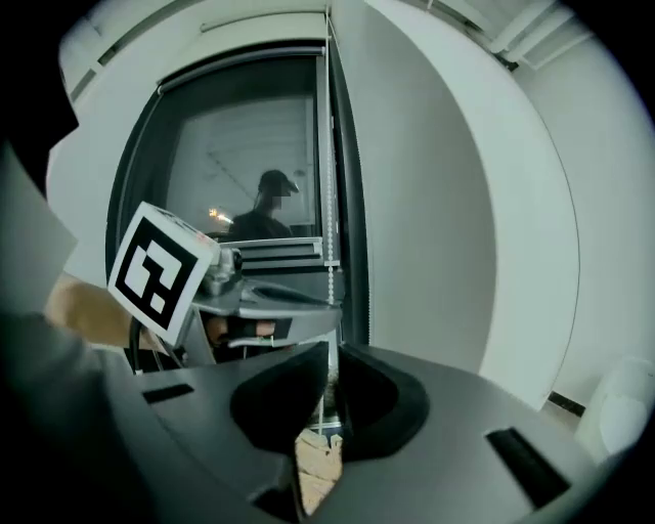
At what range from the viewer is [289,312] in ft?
0.393

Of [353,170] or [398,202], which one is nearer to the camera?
[398,202]

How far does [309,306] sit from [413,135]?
0.212 m

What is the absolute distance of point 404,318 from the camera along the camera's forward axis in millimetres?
182

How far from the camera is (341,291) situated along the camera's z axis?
355 mm

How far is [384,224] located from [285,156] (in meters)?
0.314

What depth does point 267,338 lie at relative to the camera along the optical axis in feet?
0.375

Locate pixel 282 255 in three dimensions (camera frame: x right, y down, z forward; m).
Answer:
(-0.099, -0.013, 0.323)

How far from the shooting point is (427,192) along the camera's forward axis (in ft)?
0.422

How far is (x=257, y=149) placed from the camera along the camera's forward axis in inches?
13.40

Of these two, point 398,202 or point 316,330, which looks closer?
point 316,330

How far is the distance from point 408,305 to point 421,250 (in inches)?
2.78

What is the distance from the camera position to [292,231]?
0.339 meters

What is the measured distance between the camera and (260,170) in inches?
13.37

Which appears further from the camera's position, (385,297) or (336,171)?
(336,171)

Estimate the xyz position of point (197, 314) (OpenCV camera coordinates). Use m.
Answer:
(-0.086, 0.035, 0.080)

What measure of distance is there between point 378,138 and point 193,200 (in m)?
0.463
